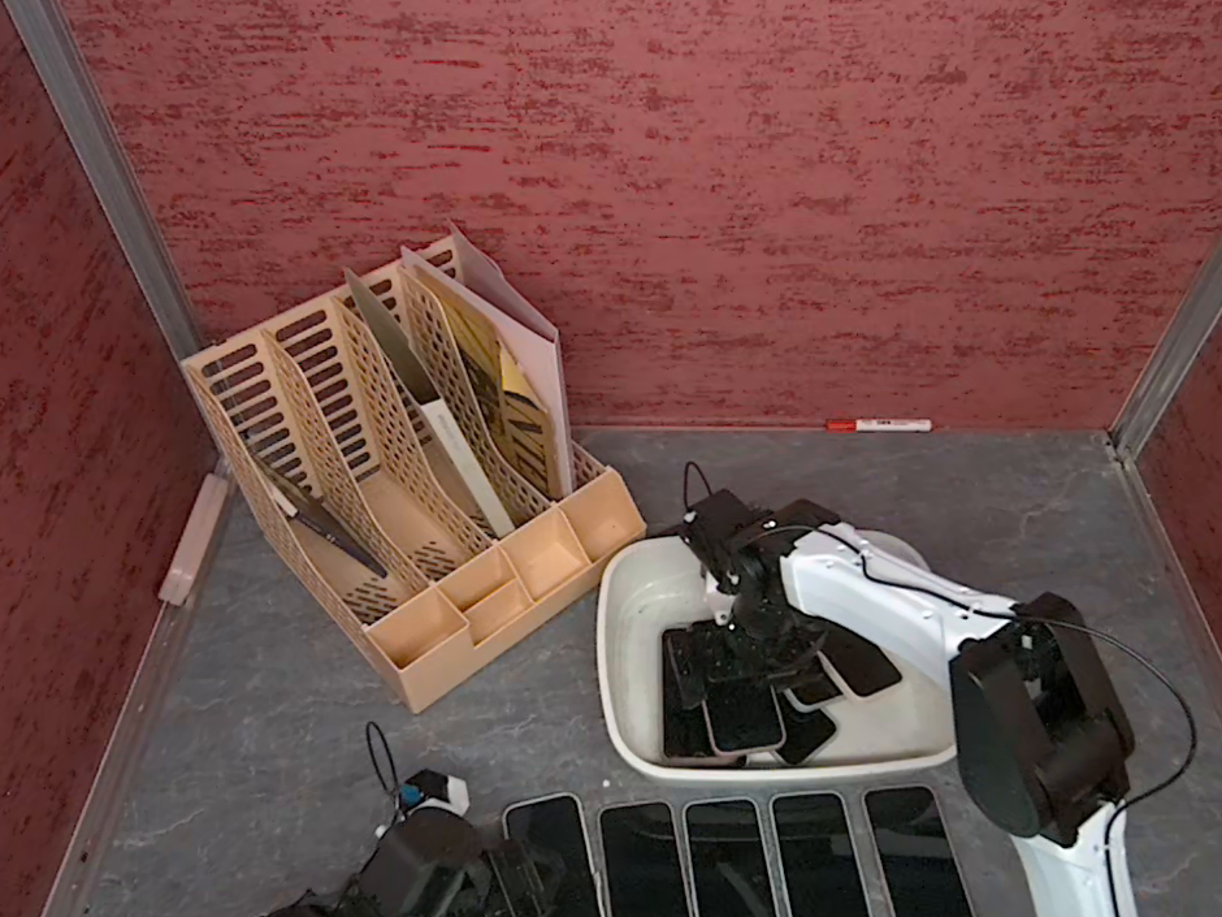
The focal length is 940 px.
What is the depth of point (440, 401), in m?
0.840
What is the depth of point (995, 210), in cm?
102.4
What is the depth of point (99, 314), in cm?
98.0
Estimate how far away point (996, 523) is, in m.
1.150
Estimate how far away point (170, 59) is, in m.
0.895
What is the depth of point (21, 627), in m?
0.856
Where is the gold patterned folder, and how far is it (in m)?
(521, 386), 0.924 m
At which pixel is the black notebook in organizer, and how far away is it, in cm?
(312, 510), 112.5 cm
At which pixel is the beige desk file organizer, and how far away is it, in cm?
(382, 420), 107.4 cm
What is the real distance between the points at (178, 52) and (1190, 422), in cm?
118.6
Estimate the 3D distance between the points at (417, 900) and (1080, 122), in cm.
93.7
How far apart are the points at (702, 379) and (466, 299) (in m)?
0.371
